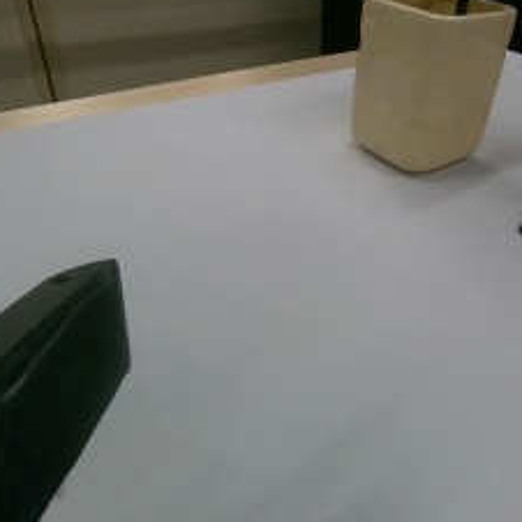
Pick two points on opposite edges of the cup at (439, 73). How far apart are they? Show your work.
Actual size ≈ 9.8 cm
Endpoints: (359, 51), (495, 88)
Apparent size = √((495 - 359)² + (88 - 51)²) = 141 px
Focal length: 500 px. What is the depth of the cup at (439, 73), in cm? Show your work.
Depth = focal length × actual size / apparent size = 500 × 9.8 / 141 = 34.8 cm
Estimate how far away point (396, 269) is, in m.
0.278
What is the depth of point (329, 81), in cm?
51.8
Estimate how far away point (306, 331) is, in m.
0.235
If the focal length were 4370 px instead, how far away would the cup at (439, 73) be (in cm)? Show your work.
Depth = focal length × actual size / apparent size = 4370 × 9.8 / 141 = 303.7 cm
